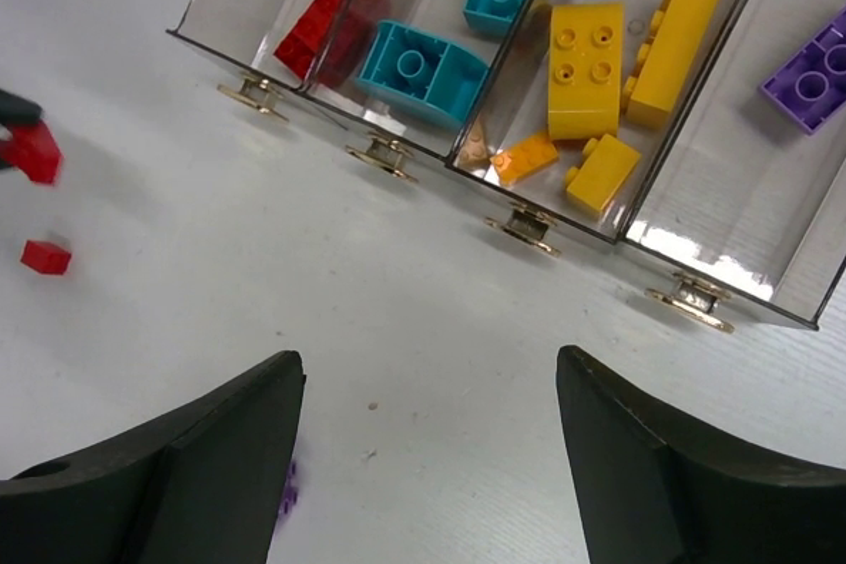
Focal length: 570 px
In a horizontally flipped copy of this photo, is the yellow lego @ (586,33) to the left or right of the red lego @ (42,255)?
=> left
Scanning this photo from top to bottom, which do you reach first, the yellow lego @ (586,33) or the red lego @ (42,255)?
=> the yellow lego
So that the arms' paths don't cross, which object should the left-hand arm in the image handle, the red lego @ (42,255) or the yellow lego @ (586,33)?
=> the red lego
